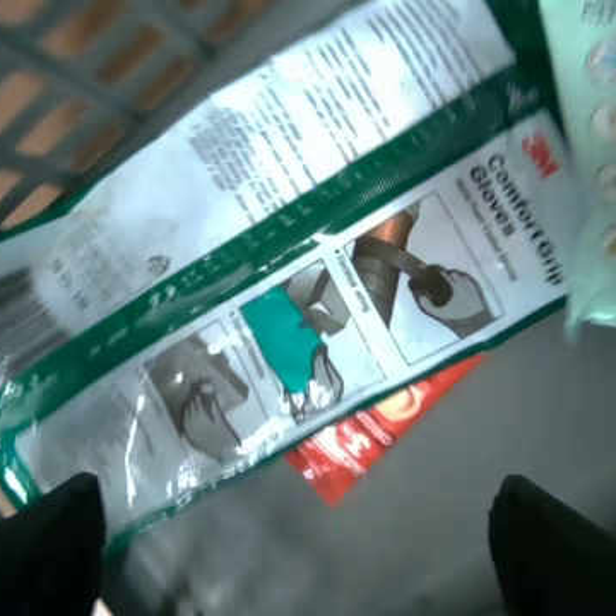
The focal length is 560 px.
required lateral move for the red packet @ [336, 456]: Right
the red packet @ [336, 456] forward separation from fingertips along the gripper's axis: 95 millimeters
